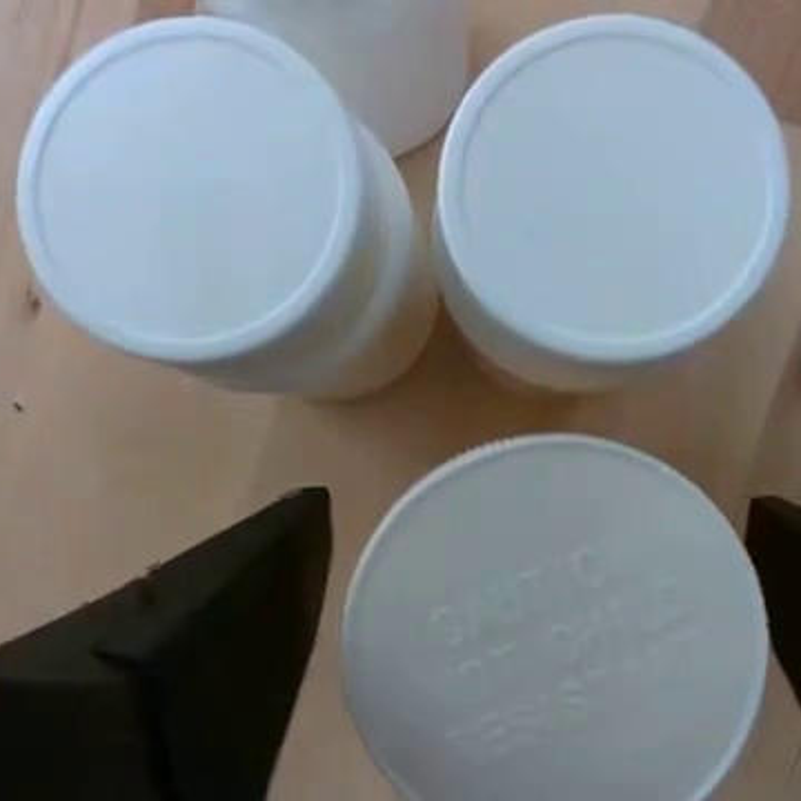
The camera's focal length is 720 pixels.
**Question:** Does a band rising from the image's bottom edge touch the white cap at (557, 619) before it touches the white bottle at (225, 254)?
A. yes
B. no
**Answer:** A

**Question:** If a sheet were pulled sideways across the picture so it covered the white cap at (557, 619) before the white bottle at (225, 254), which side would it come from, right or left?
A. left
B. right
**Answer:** B

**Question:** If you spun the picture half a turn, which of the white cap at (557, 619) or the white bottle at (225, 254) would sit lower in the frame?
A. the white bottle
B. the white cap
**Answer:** A

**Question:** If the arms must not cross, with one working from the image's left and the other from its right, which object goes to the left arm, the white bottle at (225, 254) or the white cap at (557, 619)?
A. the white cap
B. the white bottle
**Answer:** B

